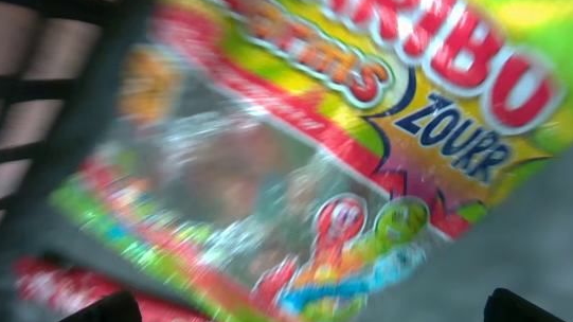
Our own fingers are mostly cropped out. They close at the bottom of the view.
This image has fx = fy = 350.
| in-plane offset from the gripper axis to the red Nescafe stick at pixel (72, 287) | left by 13 cm, down by 6 cm |
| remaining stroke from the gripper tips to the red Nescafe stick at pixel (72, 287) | 7 cm |
